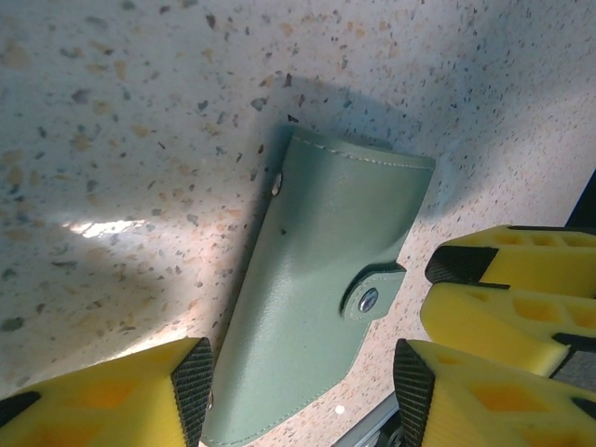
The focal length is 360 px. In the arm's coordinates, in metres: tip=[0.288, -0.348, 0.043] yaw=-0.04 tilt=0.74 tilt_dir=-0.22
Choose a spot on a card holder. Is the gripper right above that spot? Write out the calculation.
Card holder: pixel (323, 275)
Going straight down, the gripper lands at: (263, 318)
Error right in the picture ≈ 0.021 m
Error up in the picture ≈ 0.006 m
Picture right, in the arm's axes = (cos(yaw), sin(yaw)) = (cos(-0.04), sin(-0.04)) = (0.999, -0.040)
Picture up, in the arm's axes = (-sin(yaw), cos(yaw)) = (0.040, 0.999)
Move = error right × picture right + error up × picture up = 0.021 × (0.999, -0.040) + 0.006 × (0.040, 0.999) = (0.021, 0.005) m
New position = tip + move = (0.288, -0.348) + (0.021, 0.005) = (0.309, -0.343) m
Length of the move = √(0.021² + 0.005²) = 0.022 m
Lined up (within 0.02 m)? 0.022 ≥ 0.02, so no
